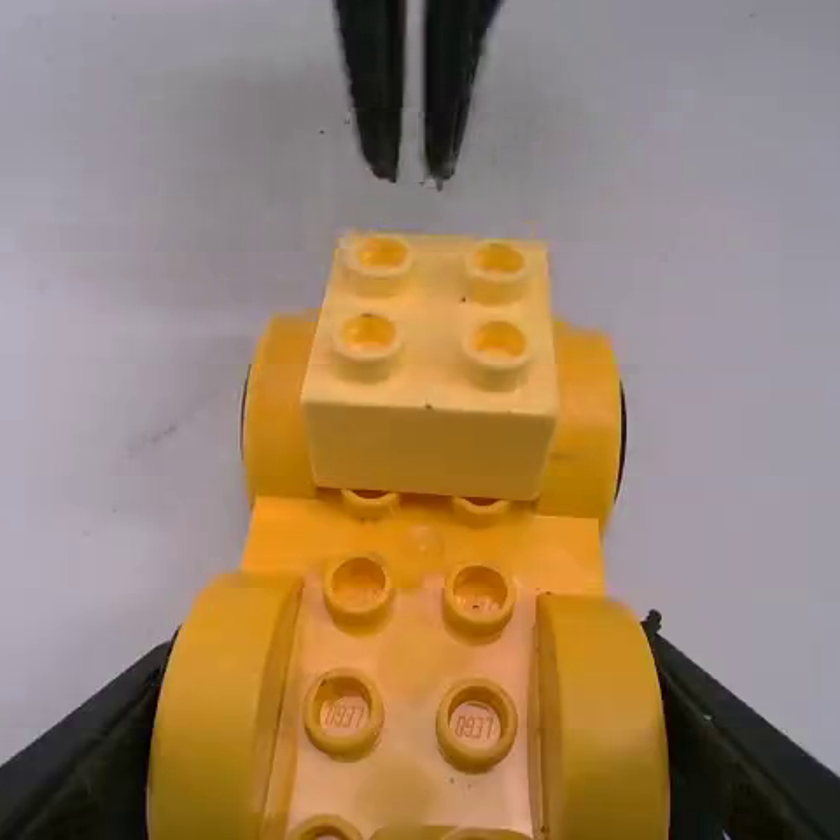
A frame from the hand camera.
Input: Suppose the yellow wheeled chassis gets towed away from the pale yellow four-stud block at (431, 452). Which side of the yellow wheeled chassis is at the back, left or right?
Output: right
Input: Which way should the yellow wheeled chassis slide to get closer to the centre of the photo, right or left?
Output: right
